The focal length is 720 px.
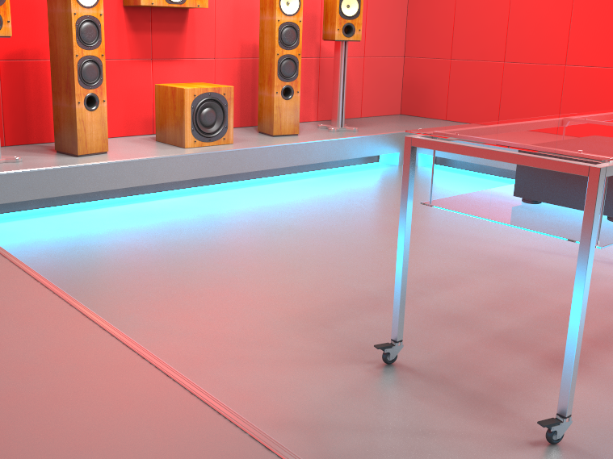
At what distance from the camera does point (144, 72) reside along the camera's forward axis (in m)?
4.64

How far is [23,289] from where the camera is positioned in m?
1.91

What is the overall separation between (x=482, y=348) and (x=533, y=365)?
0.52 ft

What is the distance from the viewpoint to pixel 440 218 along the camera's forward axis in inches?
152

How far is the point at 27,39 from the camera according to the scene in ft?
13.4

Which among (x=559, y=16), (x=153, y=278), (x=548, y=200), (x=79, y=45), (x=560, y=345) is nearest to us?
(x=548, y=200)

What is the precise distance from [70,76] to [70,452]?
9.76ft

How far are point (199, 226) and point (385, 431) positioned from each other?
6.44 feet

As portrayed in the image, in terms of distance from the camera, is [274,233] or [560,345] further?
[274,233]

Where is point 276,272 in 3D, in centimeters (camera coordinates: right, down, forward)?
(-12, 17, 290)

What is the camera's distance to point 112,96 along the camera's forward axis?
4.53 metres

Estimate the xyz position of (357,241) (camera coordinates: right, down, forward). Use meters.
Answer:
(0.24, 0.06, 3.37)

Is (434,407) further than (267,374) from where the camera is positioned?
No

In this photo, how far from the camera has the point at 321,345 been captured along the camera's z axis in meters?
2.24

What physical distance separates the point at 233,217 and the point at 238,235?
33 centimetres

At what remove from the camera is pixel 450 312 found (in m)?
2.55

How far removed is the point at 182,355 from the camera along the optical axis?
6.99ft

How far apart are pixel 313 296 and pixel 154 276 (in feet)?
2.11

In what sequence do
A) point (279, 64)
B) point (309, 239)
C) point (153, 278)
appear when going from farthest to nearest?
point (279, 64), point (309, 239), point (153, 278)

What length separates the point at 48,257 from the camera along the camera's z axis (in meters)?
2.97

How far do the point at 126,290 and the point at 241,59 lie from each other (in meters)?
2.90

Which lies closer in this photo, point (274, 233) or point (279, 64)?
point (274, 233)

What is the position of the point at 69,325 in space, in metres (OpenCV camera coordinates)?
(-0.57, 0.23, 1.70)
